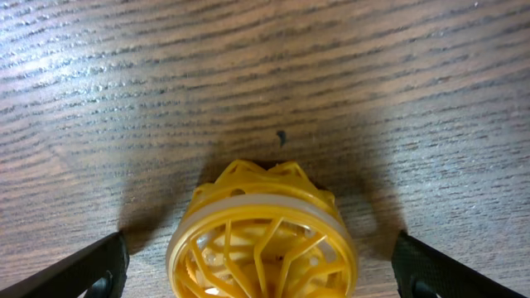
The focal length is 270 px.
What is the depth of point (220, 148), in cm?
8.1
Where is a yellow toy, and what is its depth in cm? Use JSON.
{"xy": [262, 244], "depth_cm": 6.2}
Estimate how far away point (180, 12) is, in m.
0.066
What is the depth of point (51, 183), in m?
0.087
